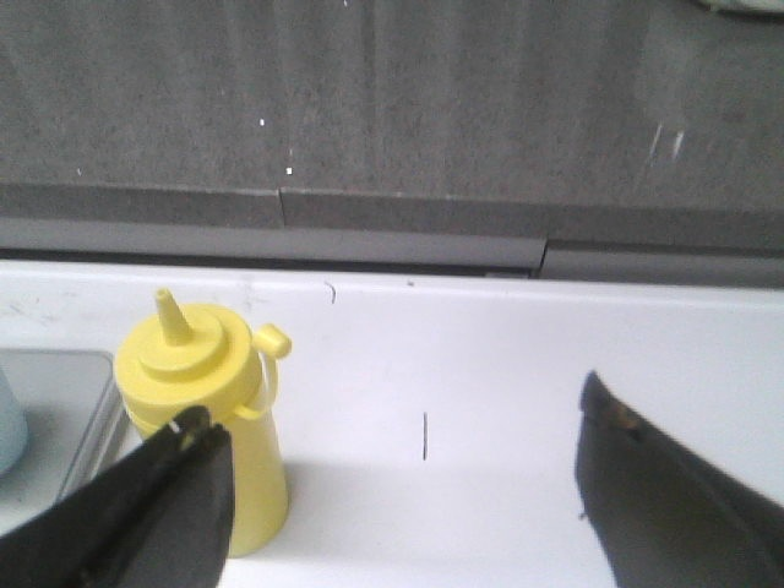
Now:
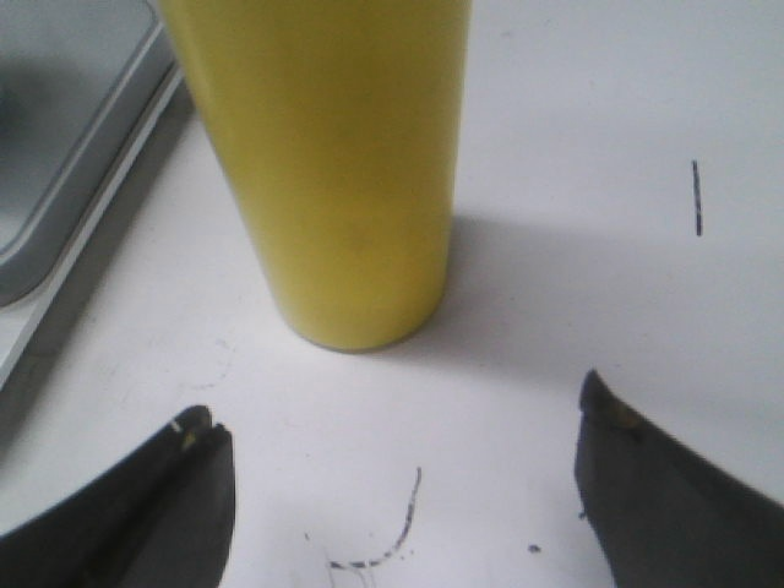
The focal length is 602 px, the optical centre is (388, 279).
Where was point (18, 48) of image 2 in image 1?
[27, 394]
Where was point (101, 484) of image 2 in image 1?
on the gripper
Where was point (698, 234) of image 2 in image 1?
[424, 458]
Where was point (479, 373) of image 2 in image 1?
[305, 561]
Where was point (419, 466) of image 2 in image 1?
out of view
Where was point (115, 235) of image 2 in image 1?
hidden
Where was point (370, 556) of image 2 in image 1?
out of view
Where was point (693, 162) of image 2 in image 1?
[424, 413]
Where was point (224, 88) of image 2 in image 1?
hidden
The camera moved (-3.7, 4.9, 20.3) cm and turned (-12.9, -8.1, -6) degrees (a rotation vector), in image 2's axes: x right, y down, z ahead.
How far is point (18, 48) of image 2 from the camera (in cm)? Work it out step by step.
Same point in image 1: (27, 394)
Lens distortion: small
With the camera's turn undone = (27, 394) rotated by (12.9, 8.1, 6) degrees = (135, 223)
Parallax in y = 223 − 48 = 175 px
Pixels from centre = 223 − 279 = -56 px
Depth = (focal length × move down − pixels from centre × move ahead) ÷ parallax = (602 × 4.9 − (-56) × 20.3) ÷ 175 = (2949.8 − (-1136.8)) ÷ 175 = 4086.6 ÷ 175 = 23.4 cm
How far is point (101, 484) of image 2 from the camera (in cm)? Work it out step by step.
Same point in image 1: it moves with the camera, so can't triangulate
Depth by eye ≈ 8.5 cm
